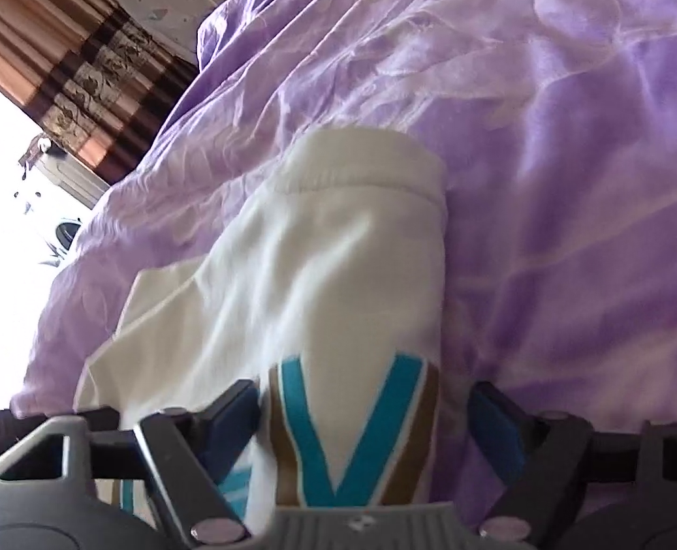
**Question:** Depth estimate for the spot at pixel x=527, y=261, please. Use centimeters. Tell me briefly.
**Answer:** Maybe 14.3 centimetres.

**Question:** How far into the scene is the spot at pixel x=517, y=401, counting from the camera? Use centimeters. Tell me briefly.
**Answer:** Maybe 12.6 centimetres.

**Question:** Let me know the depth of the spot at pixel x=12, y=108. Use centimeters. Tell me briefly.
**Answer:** Roughly 130.4 centimetres.

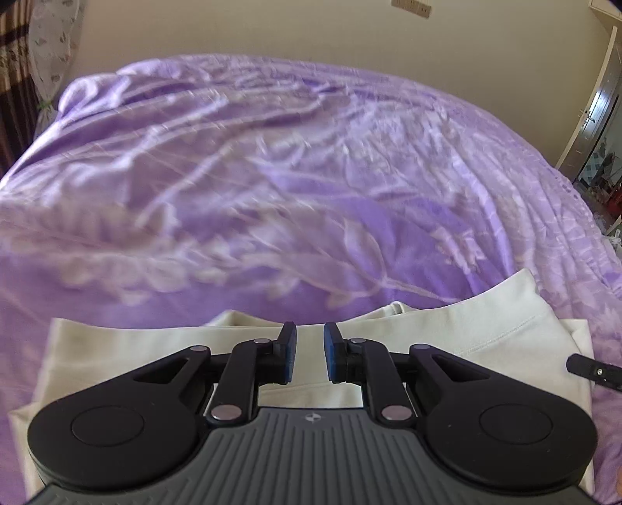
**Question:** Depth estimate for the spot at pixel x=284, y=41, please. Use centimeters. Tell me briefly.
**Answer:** Maybe 120.3 centimetres.

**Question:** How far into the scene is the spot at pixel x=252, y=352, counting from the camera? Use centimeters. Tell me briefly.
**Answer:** Maybe 9.2 centimetres.

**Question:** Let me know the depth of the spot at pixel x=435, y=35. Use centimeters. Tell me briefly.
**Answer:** Roughly 121.5 centimetres.

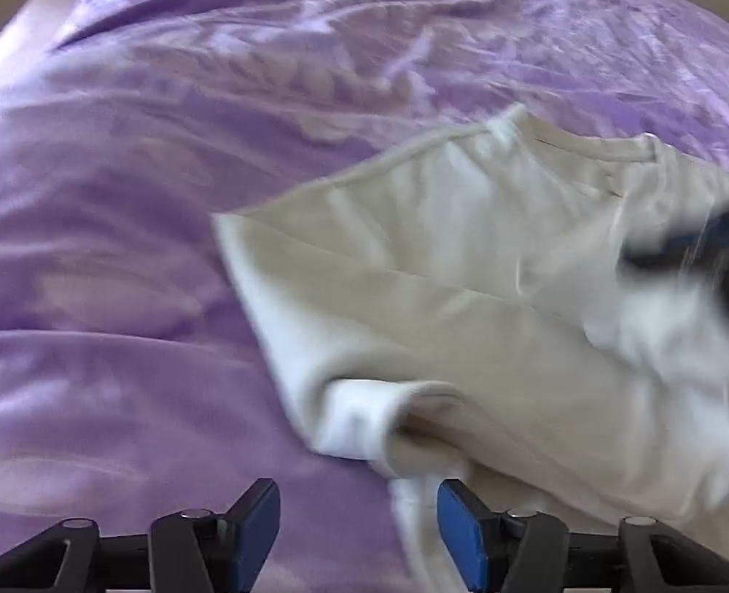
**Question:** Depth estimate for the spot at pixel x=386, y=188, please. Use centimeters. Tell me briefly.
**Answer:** Maybe 34.3 centimetres.

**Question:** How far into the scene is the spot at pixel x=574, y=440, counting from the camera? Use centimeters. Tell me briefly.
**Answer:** Maybe 23.3 centimetres.

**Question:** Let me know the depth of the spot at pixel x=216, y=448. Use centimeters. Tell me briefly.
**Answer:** Roughly 19.7 centimetres.

